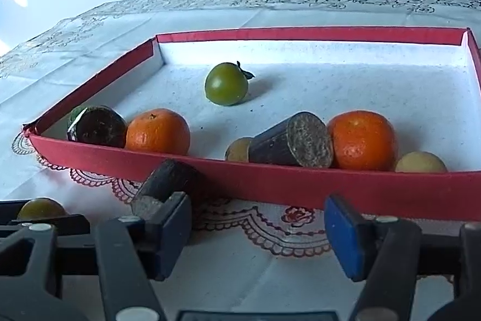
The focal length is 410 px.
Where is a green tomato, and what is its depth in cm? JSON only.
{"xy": [225, 82], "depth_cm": 32.1}
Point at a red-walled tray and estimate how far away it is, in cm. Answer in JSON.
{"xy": [423, 79], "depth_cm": 31.5}
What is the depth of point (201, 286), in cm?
18.0
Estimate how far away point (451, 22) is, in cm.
42.8
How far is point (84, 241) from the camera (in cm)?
8.6
